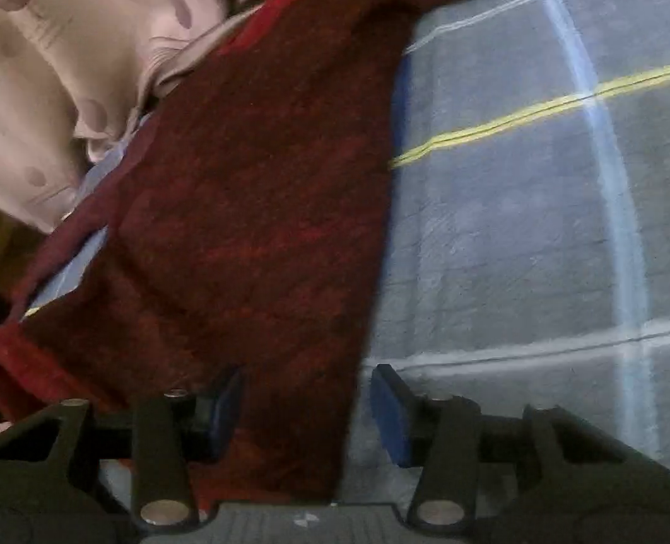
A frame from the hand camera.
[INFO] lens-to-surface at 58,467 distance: 0.060 meters.
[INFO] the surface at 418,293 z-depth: 0.182 meters.
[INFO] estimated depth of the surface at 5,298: 1.133 meters.
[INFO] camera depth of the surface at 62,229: 0.661 meters.
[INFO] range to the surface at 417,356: 0.166 meters.
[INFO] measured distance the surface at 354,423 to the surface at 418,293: 0.057 meters.
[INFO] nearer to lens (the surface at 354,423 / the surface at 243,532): The surface at 243,532.
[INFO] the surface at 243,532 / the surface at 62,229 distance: 0.746 meters.
